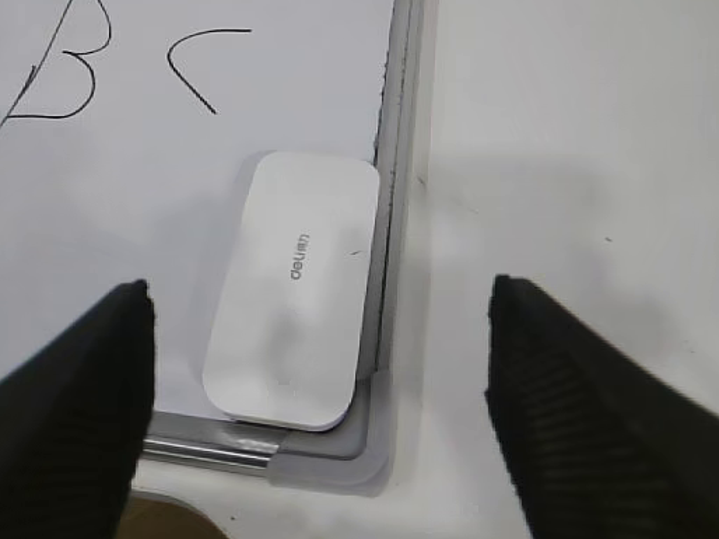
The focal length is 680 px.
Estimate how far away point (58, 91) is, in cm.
40.6
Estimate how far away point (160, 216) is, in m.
0.356
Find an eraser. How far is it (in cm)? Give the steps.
Pixel: (294, 290)
Opposite edges: (226, 277), (364, 300)
Span in the image = sqrt((364 - 226)^2 + (300 - 277)^2) = 140 px
Actual span ≈ 6.1 cm
Depth = focal length * actual span / span in the image = 680 * 6.1 / 140 = 29.6 cm
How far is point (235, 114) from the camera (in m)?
0.397
